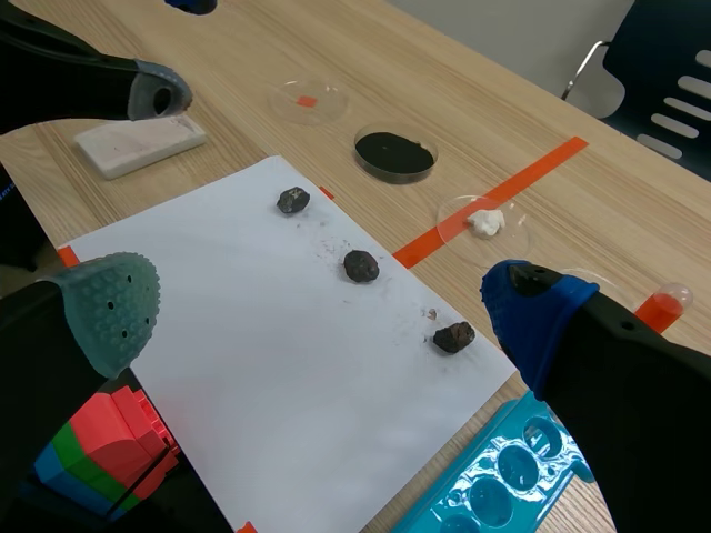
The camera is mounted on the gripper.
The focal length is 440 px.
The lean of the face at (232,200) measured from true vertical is 89°.
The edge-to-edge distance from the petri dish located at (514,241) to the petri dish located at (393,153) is 3.6 cm.
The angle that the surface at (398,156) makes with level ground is 3°.
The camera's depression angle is 51°.
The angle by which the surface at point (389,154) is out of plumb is 87°.
